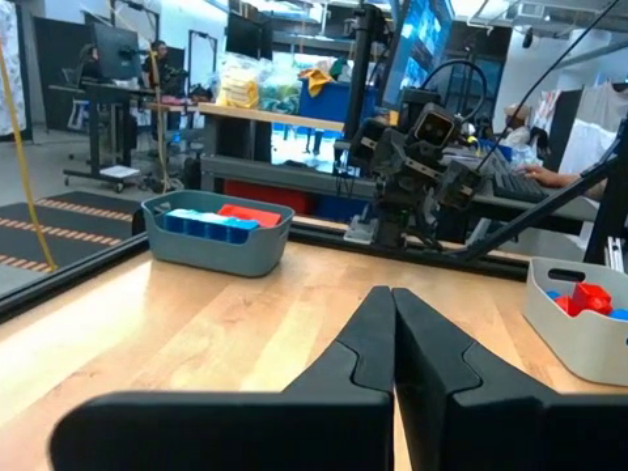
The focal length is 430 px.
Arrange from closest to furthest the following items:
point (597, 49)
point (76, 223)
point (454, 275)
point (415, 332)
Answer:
1. point (415, 332)
2. point (454, 275)
3. point (76, 223)
4. point (597, 49)

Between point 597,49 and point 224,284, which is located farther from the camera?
point 597,49

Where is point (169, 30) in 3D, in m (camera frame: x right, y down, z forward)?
(-1.573, -2.241, 4.783)

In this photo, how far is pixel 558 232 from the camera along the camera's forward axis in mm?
1074

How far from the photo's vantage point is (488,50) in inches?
190.09

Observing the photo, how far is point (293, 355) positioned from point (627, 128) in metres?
0.603

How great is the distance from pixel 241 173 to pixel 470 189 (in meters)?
1.797

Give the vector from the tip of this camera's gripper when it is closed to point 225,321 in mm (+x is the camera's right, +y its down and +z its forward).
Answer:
(-118, 76, 377)

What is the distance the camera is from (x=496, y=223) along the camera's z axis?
1107mm

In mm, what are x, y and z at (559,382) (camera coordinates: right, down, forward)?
(264, 159, 431)

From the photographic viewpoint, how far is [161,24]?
4.711 m

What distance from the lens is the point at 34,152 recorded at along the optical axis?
5004mm

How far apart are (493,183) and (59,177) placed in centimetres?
412.9

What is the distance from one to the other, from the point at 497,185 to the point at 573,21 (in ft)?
15.170

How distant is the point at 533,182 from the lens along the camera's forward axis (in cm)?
129.2

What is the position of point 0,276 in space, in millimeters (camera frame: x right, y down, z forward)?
(-1589, 211, 2279)

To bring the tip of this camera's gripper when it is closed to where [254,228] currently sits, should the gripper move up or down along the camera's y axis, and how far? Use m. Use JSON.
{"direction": "up", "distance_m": 0.030}

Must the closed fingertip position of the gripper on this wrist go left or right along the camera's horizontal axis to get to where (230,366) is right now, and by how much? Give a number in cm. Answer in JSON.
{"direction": "left", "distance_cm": 9.7}

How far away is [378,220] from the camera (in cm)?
76.4

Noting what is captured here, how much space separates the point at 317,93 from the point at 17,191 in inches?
111.63

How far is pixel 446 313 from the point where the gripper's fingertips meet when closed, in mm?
490

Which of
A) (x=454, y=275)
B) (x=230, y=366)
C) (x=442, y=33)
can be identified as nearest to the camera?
(x=230, y=366)

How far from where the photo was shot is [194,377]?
1.266ft

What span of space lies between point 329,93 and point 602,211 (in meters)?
1.792

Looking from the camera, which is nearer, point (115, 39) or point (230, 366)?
point (230, 366)

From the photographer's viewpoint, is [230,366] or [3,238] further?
[3,238]

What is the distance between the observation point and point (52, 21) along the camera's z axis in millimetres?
4663
